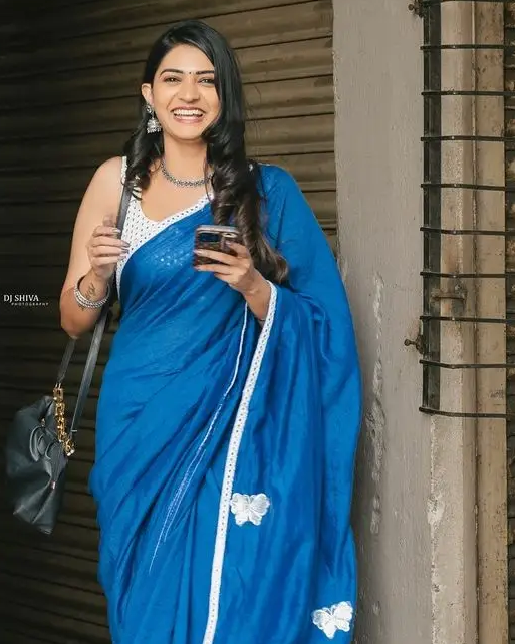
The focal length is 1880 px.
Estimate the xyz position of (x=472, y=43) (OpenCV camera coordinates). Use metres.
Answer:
(0.57, -0.74, 5.02)

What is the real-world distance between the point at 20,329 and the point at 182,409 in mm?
2460

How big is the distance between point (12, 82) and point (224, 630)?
309 cm

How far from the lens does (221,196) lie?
4.95 m

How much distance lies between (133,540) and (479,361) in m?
1.04

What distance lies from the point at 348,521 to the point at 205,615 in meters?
0.52

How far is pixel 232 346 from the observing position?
16.3 feet

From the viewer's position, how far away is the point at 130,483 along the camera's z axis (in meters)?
4.99

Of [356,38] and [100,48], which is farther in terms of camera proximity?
[100,48]

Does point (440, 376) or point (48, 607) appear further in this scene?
point (48, 607)

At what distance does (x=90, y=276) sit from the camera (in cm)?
495

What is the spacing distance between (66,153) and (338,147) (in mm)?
1702

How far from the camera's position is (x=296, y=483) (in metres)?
4.92

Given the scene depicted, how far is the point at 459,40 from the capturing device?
16.5ft

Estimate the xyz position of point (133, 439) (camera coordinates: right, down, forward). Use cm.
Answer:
(-33, 31, 498)

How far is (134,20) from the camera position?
21.2 ft

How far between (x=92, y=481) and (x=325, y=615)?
73 cm

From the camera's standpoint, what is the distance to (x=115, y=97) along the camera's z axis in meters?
6.58

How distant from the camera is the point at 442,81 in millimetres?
5035

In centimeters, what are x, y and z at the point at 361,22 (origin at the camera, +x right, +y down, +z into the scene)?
(30, -85, 530)

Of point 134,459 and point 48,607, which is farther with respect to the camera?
point 48,607
